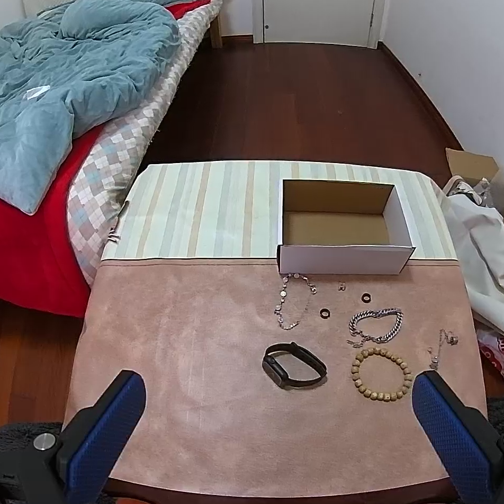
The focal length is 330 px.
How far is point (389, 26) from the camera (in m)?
1.70
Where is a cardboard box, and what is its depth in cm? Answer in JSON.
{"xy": [334, 227], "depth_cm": 50.5}
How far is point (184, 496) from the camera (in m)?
0.31
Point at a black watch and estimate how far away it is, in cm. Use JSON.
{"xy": [273, 368], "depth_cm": 37.3}
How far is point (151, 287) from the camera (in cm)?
45.0
